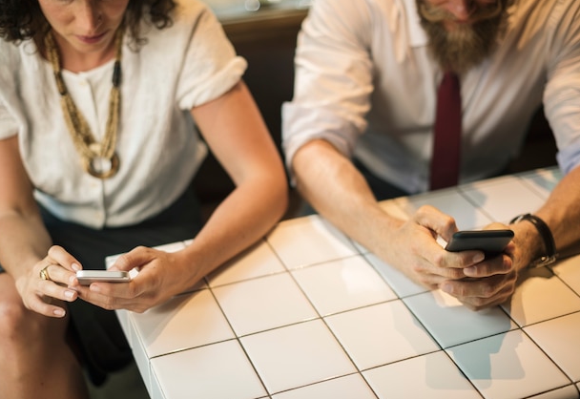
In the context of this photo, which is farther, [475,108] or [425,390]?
[475,108]

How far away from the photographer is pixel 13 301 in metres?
1.41

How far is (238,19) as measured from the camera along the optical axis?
2144mm

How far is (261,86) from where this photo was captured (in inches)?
85.1

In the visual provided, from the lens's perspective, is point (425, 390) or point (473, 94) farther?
point (473, 94)

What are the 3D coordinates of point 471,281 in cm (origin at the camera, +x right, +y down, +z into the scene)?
(32, 14, 131)

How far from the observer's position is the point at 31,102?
1619mm

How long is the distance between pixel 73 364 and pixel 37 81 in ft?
1.98

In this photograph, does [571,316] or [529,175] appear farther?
[529,175]

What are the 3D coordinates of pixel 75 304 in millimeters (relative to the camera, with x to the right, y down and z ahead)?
(-483, 238, 1691)

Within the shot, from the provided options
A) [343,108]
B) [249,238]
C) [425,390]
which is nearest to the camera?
[425,390]

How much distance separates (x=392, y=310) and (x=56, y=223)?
2.92ft

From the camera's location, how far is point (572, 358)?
4.08 ft

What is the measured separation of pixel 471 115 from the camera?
1960 millimetres

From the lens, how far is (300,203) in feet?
6.65

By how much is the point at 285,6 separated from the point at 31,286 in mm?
1342

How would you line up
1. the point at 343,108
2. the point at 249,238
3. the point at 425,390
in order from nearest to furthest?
the point at 425,390, the point at 249,238, the point at 343,108

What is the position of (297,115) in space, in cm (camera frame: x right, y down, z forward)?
(2, -20, 182)

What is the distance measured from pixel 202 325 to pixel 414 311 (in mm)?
378

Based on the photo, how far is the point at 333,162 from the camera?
5.62ft

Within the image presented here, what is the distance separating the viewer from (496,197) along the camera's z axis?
1.67 meters

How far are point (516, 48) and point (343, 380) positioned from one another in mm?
1026

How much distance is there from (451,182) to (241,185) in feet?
2.15
